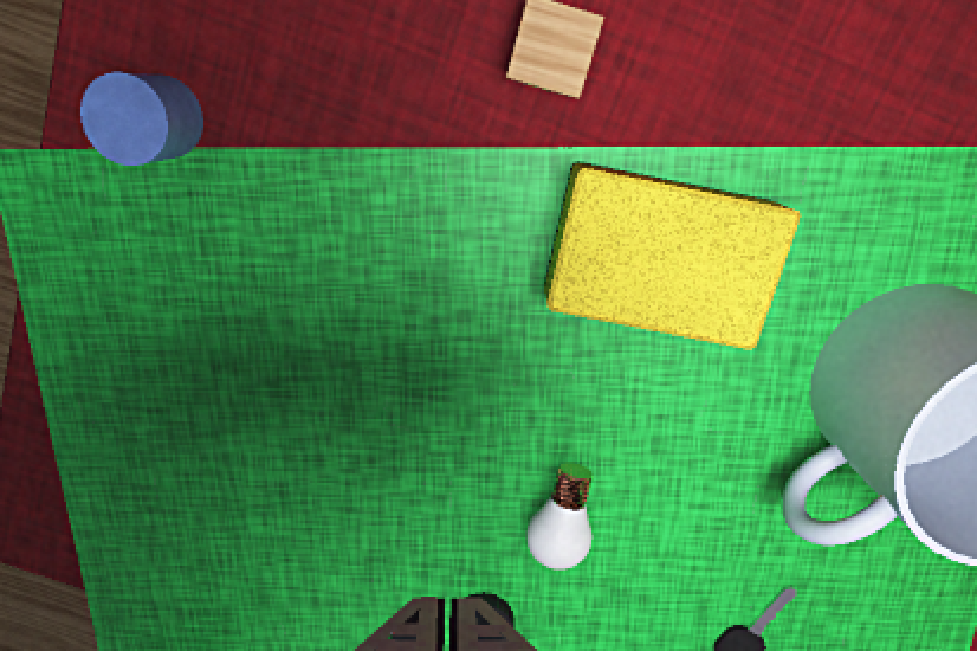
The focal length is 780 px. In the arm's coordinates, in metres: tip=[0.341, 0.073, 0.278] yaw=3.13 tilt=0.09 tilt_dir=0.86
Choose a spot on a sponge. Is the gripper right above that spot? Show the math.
Sponge: at (668, 254)
Where the gripper would land: (481, 293)
Gap right in the image ~ 0.075 m
Gap up in the image ~ 0.027 m
Image right, in the arm's axes = (cos(yaw), sin(yaw)) = (cos(3.13), sin(3.13)) = (-1.000, 0.012)
Image up, in the arm's axes = (-sin(yaw), cos(yaw)) = (-0.012, -1.000)
Move = gap right * image right + gap up * image up = 0.075 * (-1.000, 0.012) + 0.027 * (-0.012, -1.000) = (-0.075, -0.026) m
Target = tip + move = (0.341, 0.073) + (-0.075, -0.026) = (0.266, 0.047) m
Length of the move = sqrt((-0.075)**2 + (-0.026)**2) = 0.079 m
Lined up (within 0.02 m)? 0.079 >= 0.02, so no
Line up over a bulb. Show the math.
Bulb: at (564, 521)
Where the gripper would land: (481, 293)
Gap right in the image ~ 0.043 m
Gap up in the image ~ -0.103 m
Image right, in the arm's axes = (cos(yaw), sin(yaw)) = (cos(3.13), sin(3.13)) = (-1.000, 0.012)
Image up, in the arm's axes = (-sin(yaw), cos(yaw)) = (-0.012, -1.000)
Move = gap right * image right + gap up * image up = 0.043 * (-1.000, 0.012) + (-0.103) * (-0.012, -1.000) = (-0.042, 0.104) m
Target = tip + move = (0.341, 0.073) + (-0.042, 0.104) = (0.299, 0.177) m
Length of the move = sqrt((-0.042)**2 + 0.104**2) = 0.112 m
Lined up before moving (within 0.02 m)? 0.112 >= 0.02, so no
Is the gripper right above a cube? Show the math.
Cube: at (554, 46)
Where the gripper would land: (481, 293)
Gap right in the image ~ 0.025 m
Gap up in the image ~ 0.101 m
Image right, in the arm's axes = (cos(yaw), sin(yaw)) = (cos(3.13), sin(3.13)) = (-1.000, 0.012)
Image up, in the arm's axes = (-sin(yaw), cos(yaw)) = (-0.012, -1.000)
Move = gap right * image right + gap up * image up = 0.025 * (-1.000, 0.012) + 0.101 * (-0.012, -1.000) = (-0.026, -0.101) m
Target = tip + move = (0.341, 0.073) + (-0.026, -0.101) = (0.315, -0.028) m
Length of the move = sqrt((-0.026)**2 + (-0.101)**2) = 0.104 m
Lined up (within 0.02 m)? 0.104 >= 0.02, so no
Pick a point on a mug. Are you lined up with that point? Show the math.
Mug: at (971, 441)
Where the gripper would land: (481, 293)
Gap right in the image ~ 0.232 m
Gap up in the image ~ -0.062 m
Image right, in the arm's axes = (cos(yaw), sin(yaw)) = (cos(3.13), sin(3.13)) = (-1.000, 0.012)
Image up, in the arm's axes = (-sin(yaw), cos(yaw)) = (-0.012, -1.000)
Move = gap right * image right + gap up * image up = 0.232 * (-1.000, 0.012) + (-0.062) * (-0.012, -1.000) = (-0.231, 0.065) m
Target = tip + move = (0.341, 0.073) + (-0.231, 0.065) = (0.110, 0.138) m
Length of the move = sqrt((-0.231)**2 + 0.065**2) = 0.240 m
Lined up (within 0.02 m)? 0.240 >= 0.02, so no
